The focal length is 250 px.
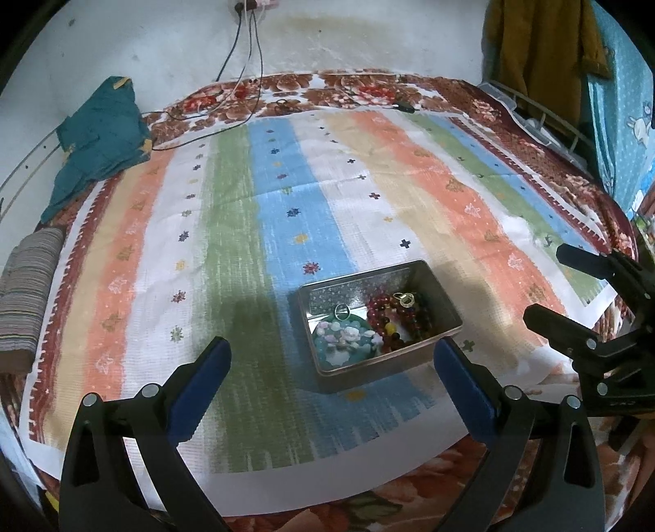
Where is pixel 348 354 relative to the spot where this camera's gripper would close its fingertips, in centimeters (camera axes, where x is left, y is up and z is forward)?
(-1.8, -5.5, 12.6)

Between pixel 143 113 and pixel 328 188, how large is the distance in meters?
0.964

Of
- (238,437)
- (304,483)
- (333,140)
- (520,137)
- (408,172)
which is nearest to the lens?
(304,483)

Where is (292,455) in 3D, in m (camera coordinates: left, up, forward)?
(0.036, -0.169, 0.182)

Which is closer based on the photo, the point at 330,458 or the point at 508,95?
the point at 330,458

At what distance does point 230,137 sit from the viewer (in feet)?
1.898

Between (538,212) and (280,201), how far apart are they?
23.18 inches

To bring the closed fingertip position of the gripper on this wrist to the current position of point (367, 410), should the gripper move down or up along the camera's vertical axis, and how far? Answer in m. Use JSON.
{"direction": "down", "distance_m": 0.102}

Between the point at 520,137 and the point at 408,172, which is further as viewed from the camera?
the point at 520,137

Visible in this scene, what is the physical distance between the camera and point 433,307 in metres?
0.254

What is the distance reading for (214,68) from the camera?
0.670 metres

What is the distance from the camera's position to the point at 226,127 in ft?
2.039

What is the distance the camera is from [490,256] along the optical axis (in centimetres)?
35.5

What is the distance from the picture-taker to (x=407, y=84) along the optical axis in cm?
82.9

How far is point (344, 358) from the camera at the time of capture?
10.00 inches

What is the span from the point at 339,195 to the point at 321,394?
0.319 m

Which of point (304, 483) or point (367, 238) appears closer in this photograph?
point (304, 483)

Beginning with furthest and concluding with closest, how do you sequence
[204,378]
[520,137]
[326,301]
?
[520,137], [326,301], [204,378]

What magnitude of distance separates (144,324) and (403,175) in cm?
51.6

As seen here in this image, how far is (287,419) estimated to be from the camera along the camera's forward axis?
0.210 m

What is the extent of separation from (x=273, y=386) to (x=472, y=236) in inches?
14.96

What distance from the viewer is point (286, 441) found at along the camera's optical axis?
193 mm

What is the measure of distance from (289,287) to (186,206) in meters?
0.276

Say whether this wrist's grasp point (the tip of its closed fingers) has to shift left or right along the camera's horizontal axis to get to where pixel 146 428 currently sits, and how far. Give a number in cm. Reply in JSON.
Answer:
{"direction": "left", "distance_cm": 5.5}

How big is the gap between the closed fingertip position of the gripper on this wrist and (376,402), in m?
0.140

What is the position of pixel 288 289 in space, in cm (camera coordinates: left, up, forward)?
(5.4, -2.4, 31.0)

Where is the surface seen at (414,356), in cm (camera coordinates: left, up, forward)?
(-7.6, -8.0, 21.5)
